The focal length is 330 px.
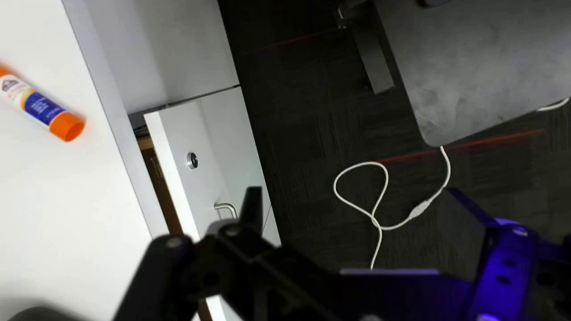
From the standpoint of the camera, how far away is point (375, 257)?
1.427 metres

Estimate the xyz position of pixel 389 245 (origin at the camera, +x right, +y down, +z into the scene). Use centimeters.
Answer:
(43.3, 36.0, 139.9)

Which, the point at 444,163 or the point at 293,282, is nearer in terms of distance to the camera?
the point at 293,282

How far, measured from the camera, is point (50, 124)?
0.324m

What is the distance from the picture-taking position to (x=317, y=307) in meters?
0.074

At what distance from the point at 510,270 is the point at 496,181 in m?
1.431

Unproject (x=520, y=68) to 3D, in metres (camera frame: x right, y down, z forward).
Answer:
(0.261, -0.105, 0.368)

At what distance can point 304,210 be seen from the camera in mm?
1381

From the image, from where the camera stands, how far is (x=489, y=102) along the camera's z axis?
38.0 centimetres

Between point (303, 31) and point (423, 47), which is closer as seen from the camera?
point (423, 47)

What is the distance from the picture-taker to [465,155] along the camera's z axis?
1.275m

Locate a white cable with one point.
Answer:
(378, 228)

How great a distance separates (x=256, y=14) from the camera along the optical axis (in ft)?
3.856

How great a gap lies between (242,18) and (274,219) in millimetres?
777

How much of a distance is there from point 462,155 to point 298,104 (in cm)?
67.0

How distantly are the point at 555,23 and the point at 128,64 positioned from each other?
0.521 m

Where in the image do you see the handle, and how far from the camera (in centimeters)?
[227,207], 51.8 centimeters

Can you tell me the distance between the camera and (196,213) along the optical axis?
1.437 feet

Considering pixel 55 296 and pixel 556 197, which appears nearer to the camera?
pixel 55 296
